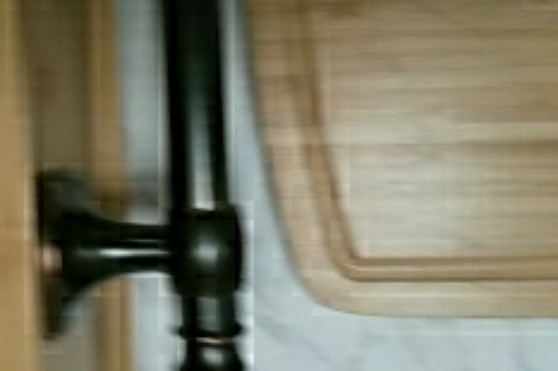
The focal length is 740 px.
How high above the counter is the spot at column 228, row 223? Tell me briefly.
The spot at column 228, row 223 is 8.4 cm above the counter.
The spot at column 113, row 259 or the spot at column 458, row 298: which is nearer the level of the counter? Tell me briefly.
The one that's lower is the spot at column 458, row 298.
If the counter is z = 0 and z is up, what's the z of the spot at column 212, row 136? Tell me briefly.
Relative to the counter, the height of the spot at column 212, row 136 is 8.2 cm.
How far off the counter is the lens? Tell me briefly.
The lens's height over the counter is 31.7 cm.
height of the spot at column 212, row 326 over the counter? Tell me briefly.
Measured up from the counter, the spot at column 212, row 326 is at 8.9 cm.
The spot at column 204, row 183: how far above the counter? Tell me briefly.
The spot at column 204, row 183 is 8.4 cm above the counter.
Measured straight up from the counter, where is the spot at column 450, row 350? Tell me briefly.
The spot at column 450, row 350 is 0.0 cm above the counter.
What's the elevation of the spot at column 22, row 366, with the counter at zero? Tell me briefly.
Measured up from the counter, the spot at column 22, row 366 is at 12.6 cm.
